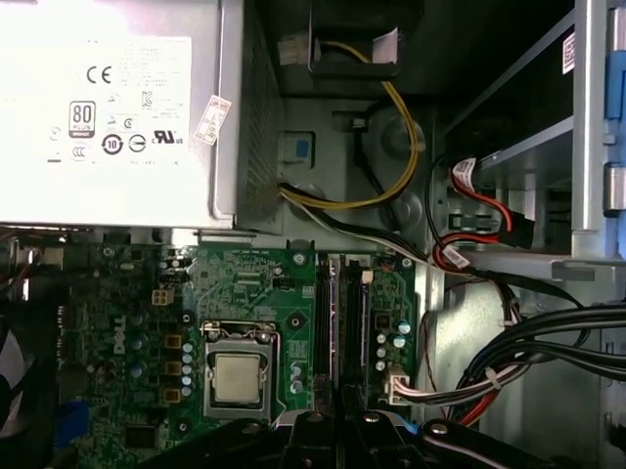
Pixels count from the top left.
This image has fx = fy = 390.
The camera depth at pixel 126,41 is 124 millimetres.
The camera depth at pixel 232,220 is 124 millimetres.
The camera depth at pixel 453,368 is 275 millimetres.
The camera depth at pixel 442,350 is 274 millimetres.
The camera depth at pixel 110,246 is 268 millimetres.
The camera depth at pixel 285,284 is 263 millimetres.
